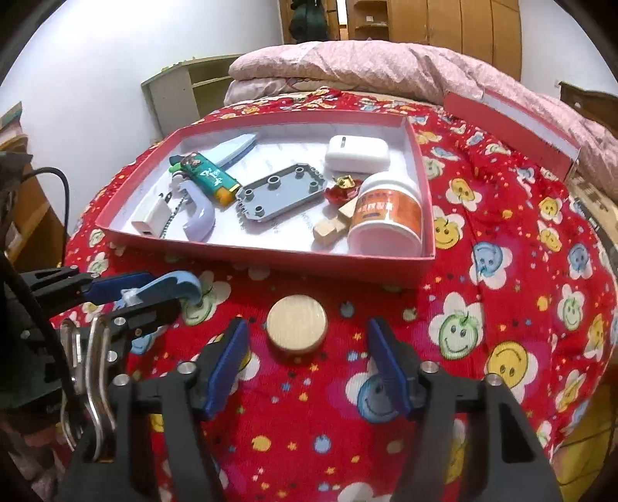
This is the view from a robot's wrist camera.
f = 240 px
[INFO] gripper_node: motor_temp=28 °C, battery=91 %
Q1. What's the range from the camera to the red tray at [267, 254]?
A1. I'd say 12.2 cm.

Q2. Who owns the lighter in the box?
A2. The photo can't show who the lighter belongs to.

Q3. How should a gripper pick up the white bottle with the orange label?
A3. Grip it gently around its sides so that it isn't crushed or tipped over.

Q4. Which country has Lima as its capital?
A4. Peru

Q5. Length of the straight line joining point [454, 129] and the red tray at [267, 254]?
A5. I get 38.9 cm.

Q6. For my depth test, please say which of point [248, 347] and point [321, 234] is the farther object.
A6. Looks like point [321, 234].

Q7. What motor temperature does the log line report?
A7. The log line reports a motor temperature of 28 °C.

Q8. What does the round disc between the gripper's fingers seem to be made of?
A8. Light-coloured wood

